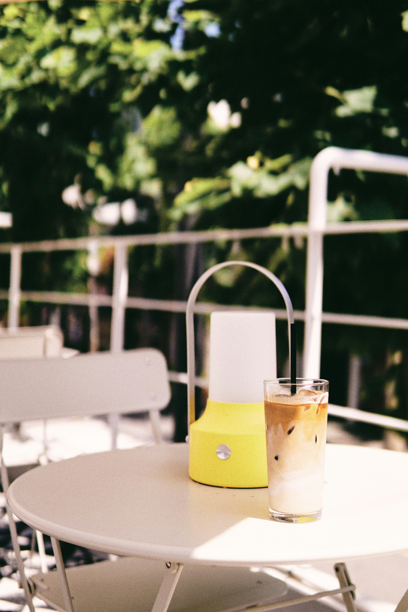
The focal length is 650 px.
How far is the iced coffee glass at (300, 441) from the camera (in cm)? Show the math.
Endpoints: (297, 378), (297, 522)
Real span ≈ 15.1 cm
Span in pixels = 522 - 378 = 144 px
Depth = focal length · real span / span in pixels = 650 · 15.1 / 144 = 68.2 cm
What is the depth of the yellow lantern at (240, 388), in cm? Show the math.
Endpoints: (241, 261), (241, 488)
Real span ≈ 28.7 cm
Span in pixels = 488 - 261 = 227 px
Depth = focal length · real span / span in pixels = 650 · 28.7 / 227 = 82.2 cm
